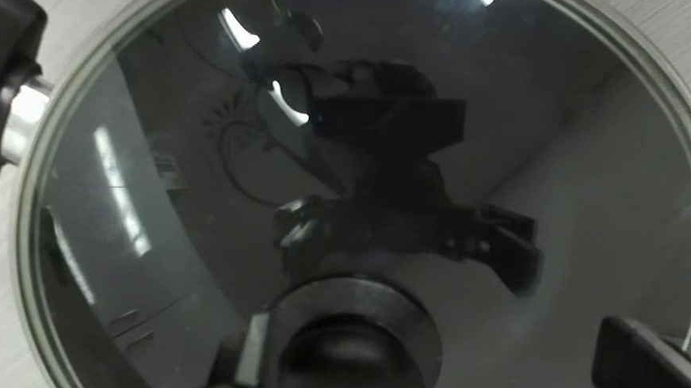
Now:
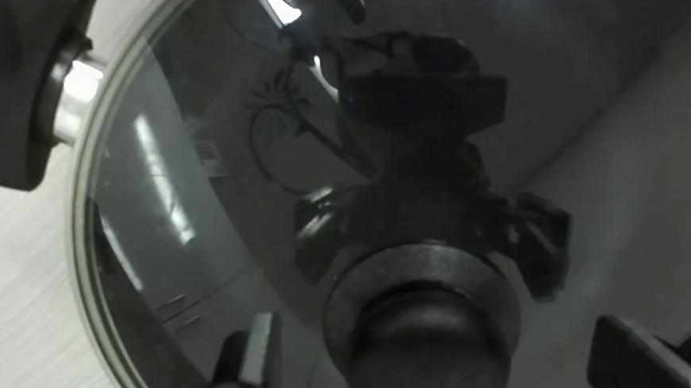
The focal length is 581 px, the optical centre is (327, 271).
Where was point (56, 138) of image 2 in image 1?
[3, 159]
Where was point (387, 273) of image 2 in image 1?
[313, 304]
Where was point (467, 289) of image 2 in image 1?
[387, 322]
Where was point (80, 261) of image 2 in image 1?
[25, 278]
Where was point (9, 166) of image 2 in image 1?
out of view
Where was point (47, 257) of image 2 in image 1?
[6, 265]
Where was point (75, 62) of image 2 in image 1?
[23, 87]
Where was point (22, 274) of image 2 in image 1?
out of view
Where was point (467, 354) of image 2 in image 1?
[383, 385]
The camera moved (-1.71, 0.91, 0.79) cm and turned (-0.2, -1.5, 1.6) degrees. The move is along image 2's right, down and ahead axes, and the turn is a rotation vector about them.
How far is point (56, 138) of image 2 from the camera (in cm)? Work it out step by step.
In image 1: (3, 159)
Lens distortion: small
With the camera's turn undone = (3, 159) rotated by (0.2, 1.5, -1.6) degrees = (19, 167)
Shift in x = 19 − 56 = -37 px
Pixels from centre = 19 − 327 = -308 px
Depth = (focal length × move right − pixels from centre × move ahead) ÷ shift = (581 × (-1.71) − (-308) × 0.79) ÷ (-37) = (-993.51 − (-243.32)) ÷ (-37) = -750.19 ÷ (-37) = 20.3 cm
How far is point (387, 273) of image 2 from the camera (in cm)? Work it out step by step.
In image 1: (313, 304)
Lens distortion: small
With the camera's turn undone = (313, 304) rotated by (0.2, 1.5, -1.6) degrees = (329, 302)
Shift in x = 329 − 387 = -58 px
Pixels from centre = 329 − 327 = 2 px
Depth = (focal length × move right − pixels from centre × move ahead) ÷ shift = (581 × (-1.71) − 2 × 0.79) ÷ (-58) = (-993.51 − 1.58) ÷ (-58) = -995.09 ÷ (-58) = 17.2 cm
